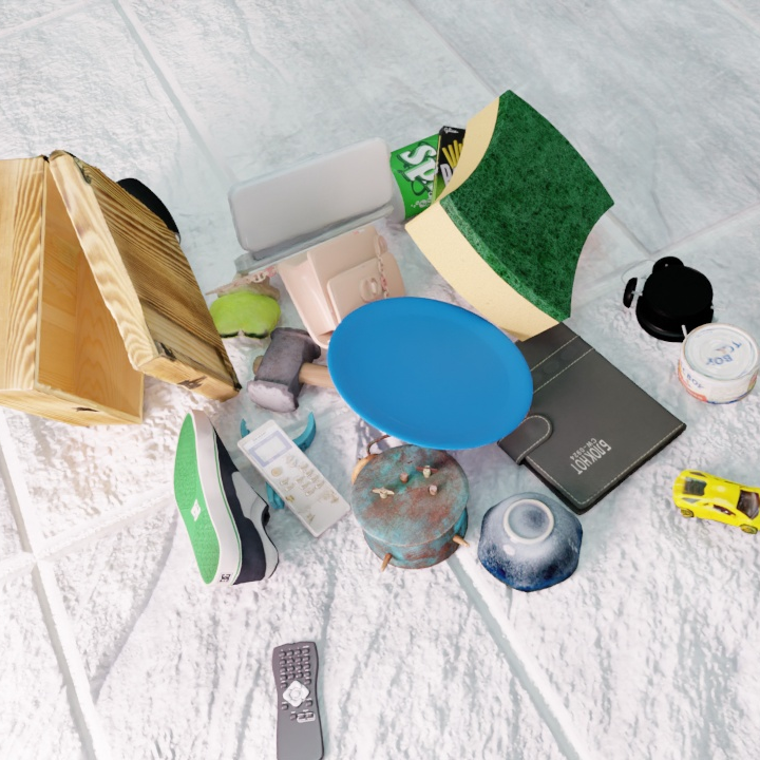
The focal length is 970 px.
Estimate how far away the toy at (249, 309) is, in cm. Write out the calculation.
Endpoints: (208, 307), (280, 307)
True size ≈ 9.0 cm
Apparent size = 280 - 208 = 72 px
Distance from the camera = focal length · true size / apparent size = 970 · 9.0 / 72 = 121.2 cm
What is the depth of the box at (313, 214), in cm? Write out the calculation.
Endpoints: (236, 232), (393, 177)
True size ≈ 20.2 cm
Apparent size = √((393 - 236)² + (232 - 177)²) = 166 px
Distance from the camera = focal length · true size / apparent size = 970 · 20.2 / 166 = 118.0 cm
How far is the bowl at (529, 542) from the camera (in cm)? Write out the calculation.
Endpoints: (478, 542), (582, 542)
True size ≈ 10.6 cm
Apparent size = 582 - 478 = 104 px
Distance from the camera = focal length · true size / apparent size = 970 · 10.6 / 104 = 98.9 cm
